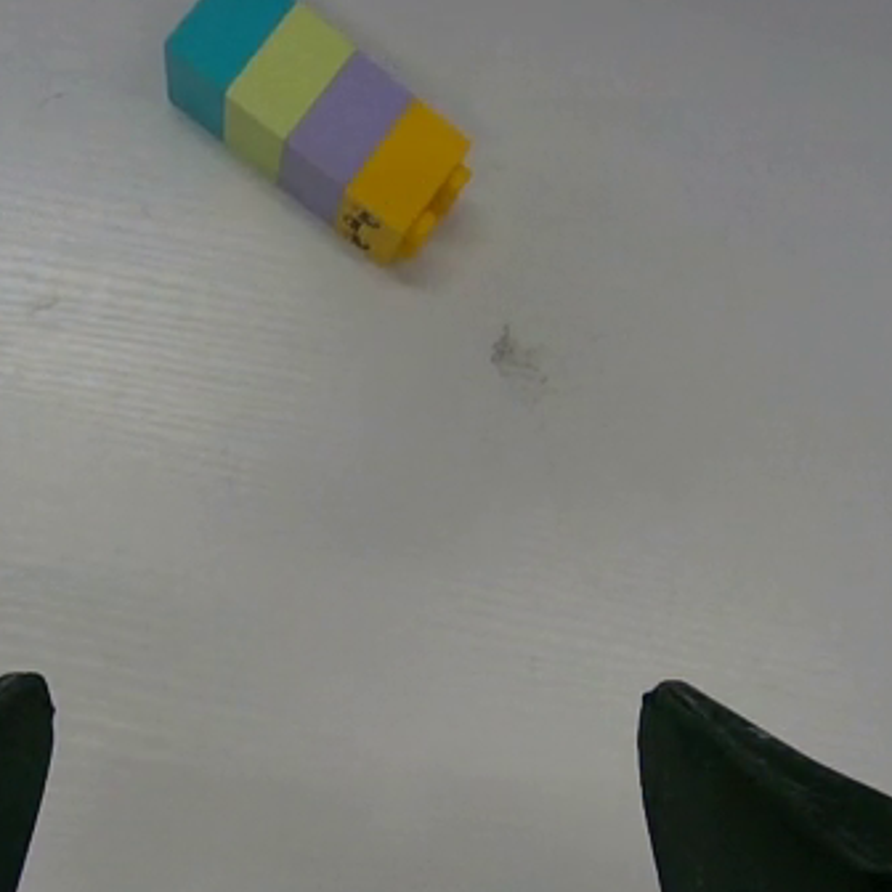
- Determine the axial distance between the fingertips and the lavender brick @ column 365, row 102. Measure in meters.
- 0.180 m
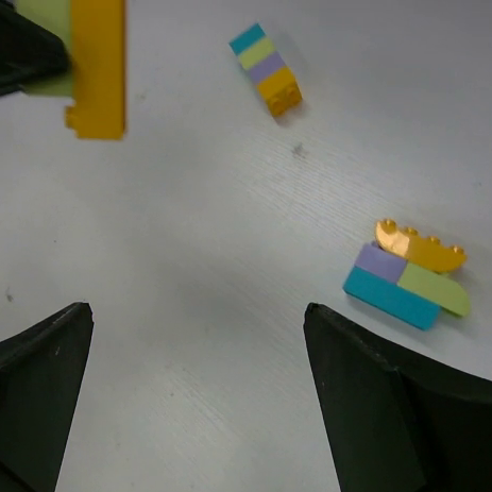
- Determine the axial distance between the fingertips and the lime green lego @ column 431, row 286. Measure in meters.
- 0.088 m
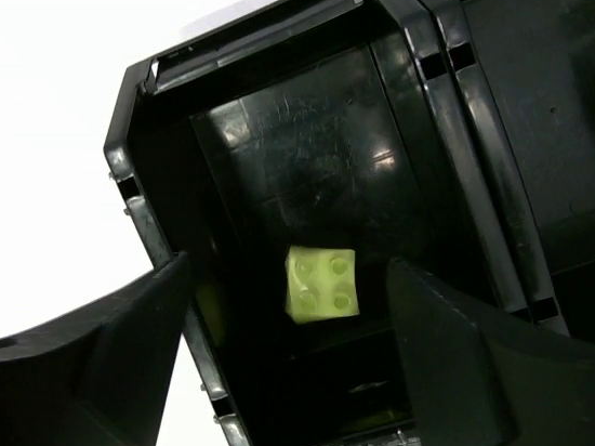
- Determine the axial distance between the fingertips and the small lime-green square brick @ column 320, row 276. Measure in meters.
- 0.029 m
